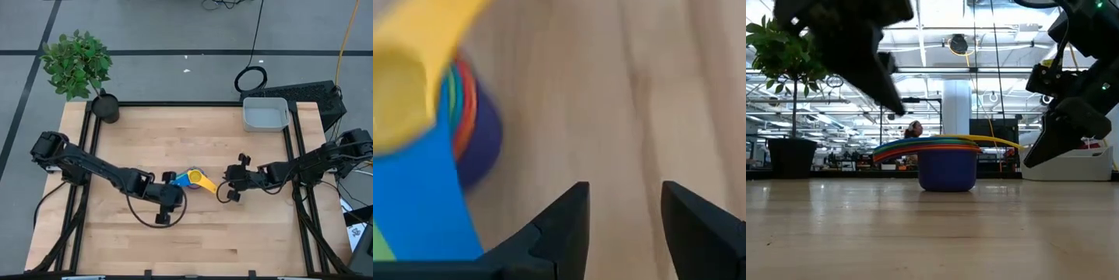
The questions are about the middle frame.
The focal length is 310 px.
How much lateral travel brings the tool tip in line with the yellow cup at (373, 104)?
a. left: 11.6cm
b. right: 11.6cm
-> a. left: 11.6cm
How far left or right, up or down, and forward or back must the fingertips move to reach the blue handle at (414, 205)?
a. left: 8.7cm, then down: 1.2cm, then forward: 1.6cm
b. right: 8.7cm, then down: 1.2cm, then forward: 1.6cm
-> a. left: 8.7cm, then down: 1.2cm, then forward: 1.6cm
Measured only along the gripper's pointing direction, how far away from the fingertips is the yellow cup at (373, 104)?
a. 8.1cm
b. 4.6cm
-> b. 4.6cm
